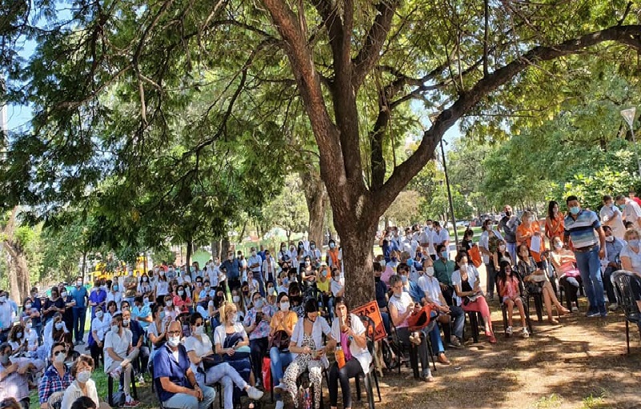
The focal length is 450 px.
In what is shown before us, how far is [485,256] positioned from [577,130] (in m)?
16.4

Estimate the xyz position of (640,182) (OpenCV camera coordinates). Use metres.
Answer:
(11.55, -0.78, 16.38)

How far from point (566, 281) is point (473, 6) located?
581cm

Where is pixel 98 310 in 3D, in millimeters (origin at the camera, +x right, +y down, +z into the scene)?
(-4776, 2280, 9781)

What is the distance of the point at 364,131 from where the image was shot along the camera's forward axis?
10172mm

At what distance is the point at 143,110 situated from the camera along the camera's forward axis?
6.07 m

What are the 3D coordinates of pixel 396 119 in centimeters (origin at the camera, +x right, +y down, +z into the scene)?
(187, -209, 1119)

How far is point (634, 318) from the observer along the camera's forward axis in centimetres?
574

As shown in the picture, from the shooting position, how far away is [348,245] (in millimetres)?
7215

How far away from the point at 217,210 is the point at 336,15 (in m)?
4.18

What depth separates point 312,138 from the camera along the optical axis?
41.3ft

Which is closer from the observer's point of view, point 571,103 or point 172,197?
point 172,197

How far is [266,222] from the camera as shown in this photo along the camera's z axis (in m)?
40.3

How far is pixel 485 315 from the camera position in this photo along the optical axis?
7.80m

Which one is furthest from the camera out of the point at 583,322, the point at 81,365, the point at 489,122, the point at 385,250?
the point at 385,250

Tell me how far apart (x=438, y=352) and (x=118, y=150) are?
659 cm

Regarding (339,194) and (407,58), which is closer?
(339,194)

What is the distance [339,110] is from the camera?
24.9ft

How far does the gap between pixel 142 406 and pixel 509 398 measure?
5585 millimetres

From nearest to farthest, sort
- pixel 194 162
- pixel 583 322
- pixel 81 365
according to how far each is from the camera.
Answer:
pixel 81 365
pixel 583 322
pixel 194 162

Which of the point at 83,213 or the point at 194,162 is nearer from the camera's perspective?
the point at 83,213

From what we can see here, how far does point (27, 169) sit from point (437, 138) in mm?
6458

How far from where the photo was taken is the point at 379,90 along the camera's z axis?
27.6ft
